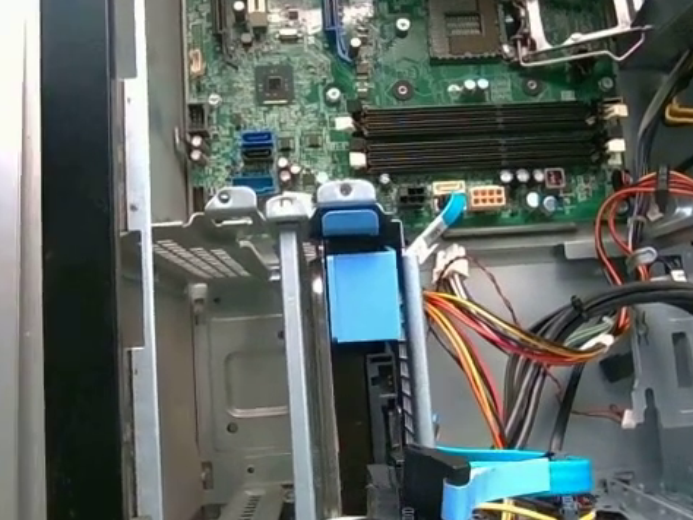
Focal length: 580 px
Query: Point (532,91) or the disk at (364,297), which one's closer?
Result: the disk at (364,297)
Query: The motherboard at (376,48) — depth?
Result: 33.2cm
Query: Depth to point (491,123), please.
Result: 32.3cm
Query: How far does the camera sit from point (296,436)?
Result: 17.0cm
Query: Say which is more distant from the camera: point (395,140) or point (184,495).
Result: point (395,140)
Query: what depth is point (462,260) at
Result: 31.4cm
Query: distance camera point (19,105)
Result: 33.9cm
